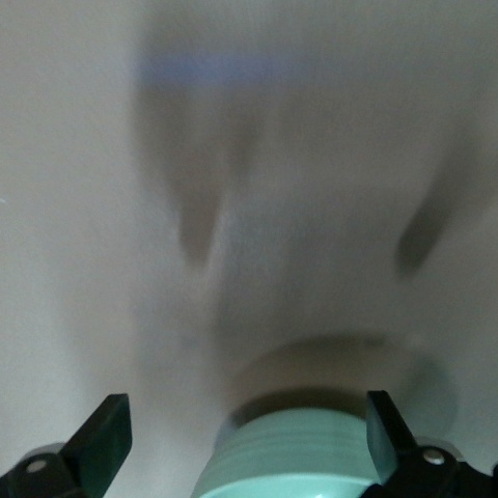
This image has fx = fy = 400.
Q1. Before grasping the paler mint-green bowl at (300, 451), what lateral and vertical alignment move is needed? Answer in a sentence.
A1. For the TCP to aim directly at the paler mint-green bowl, the required in-plane correction is 21 millimetres right and 31 millimetres down.

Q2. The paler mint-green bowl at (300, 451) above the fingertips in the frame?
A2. No.

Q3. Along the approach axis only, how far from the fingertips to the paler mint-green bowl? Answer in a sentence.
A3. Along the tool axis, the paler mint-green bowl sits beyond the tool tip by 9 millimetres.

